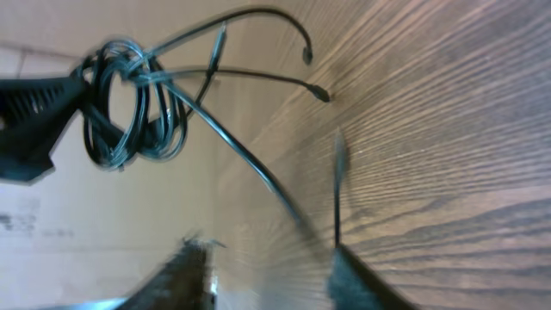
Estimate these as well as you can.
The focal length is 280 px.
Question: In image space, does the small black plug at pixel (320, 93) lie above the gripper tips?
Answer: yes

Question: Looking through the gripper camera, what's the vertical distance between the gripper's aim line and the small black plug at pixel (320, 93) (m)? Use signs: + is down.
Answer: -0.005

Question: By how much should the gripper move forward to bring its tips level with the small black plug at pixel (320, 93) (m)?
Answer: 0.230

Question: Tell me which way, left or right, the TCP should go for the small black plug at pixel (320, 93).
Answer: right

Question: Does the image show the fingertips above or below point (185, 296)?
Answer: above

